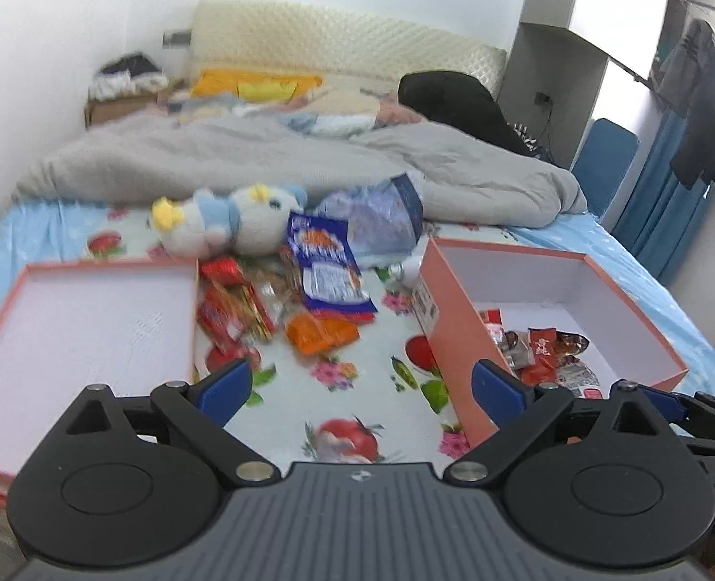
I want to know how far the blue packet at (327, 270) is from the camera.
53.1 centimeters.
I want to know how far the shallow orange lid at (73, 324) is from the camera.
38.3 centimeters.
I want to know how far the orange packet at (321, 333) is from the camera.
45.5 centimeters.
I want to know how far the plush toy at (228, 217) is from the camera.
52.5 centimeters.
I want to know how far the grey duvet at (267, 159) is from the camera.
73.4 centimeters.
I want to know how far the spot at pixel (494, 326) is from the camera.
50.1 centimeters.
